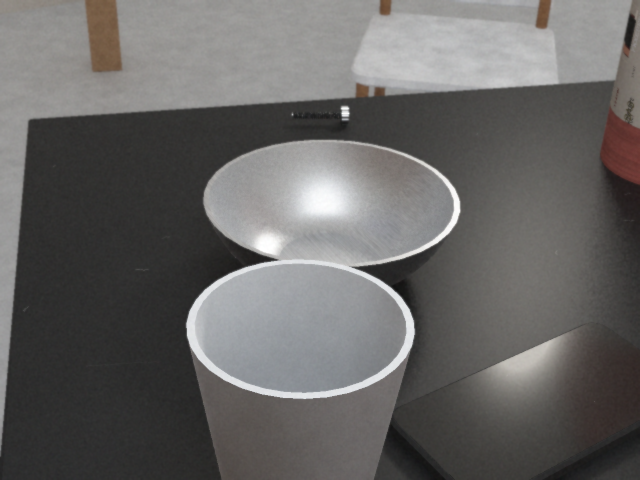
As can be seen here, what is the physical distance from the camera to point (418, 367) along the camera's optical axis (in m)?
0.475

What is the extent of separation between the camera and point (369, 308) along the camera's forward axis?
1.247ft

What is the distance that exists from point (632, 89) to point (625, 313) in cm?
18.5

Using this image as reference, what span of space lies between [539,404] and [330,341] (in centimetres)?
11.5

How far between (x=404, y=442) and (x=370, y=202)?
197 mm

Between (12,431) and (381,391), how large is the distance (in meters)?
0.194

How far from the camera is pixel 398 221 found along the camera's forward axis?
0.568 metres

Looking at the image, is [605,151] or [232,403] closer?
[232,403]

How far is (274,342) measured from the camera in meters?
0.398

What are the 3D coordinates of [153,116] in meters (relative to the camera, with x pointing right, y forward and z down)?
(-0.130, 0.722, -0.096)

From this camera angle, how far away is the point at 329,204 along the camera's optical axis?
0.587 meters

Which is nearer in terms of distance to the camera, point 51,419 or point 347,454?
point 347,454

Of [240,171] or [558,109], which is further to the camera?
[558,109]

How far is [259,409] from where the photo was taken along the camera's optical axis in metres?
0.322

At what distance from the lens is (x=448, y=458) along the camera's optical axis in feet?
1.344

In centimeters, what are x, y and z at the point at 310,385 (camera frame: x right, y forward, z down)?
(-0.4, 40.8, 6.4)

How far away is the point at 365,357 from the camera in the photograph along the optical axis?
1.273 feet
